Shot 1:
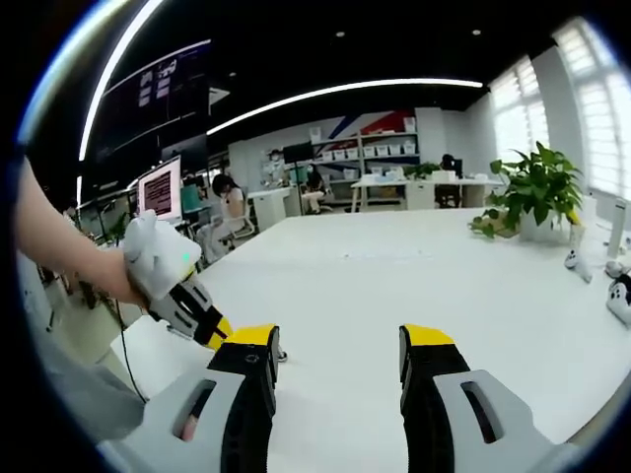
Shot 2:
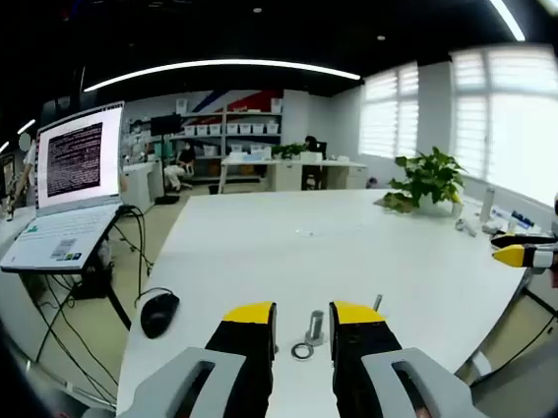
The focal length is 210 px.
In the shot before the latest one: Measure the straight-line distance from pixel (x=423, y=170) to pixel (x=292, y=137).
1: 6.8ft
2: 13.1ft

2

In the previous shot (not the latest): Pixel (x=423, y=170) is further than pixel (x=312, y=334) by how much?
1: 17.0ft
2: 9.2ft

2

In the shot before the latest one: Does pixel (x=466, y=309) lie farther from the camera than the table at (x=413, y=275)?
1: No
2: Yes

1

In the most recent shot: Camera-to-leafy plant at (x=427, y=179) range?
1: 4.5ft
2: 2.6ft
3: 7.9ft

2

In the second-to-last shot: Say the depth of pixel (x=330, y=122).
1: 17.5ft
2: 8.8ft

1

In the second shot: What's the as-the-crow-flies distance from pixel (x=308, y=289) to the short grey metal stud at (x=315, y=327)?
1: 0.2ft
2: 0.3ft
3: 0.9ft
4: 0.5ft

4

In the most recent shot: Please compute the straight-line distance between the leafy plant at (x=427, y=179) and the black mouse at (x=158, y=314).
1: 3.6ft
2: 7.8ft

1

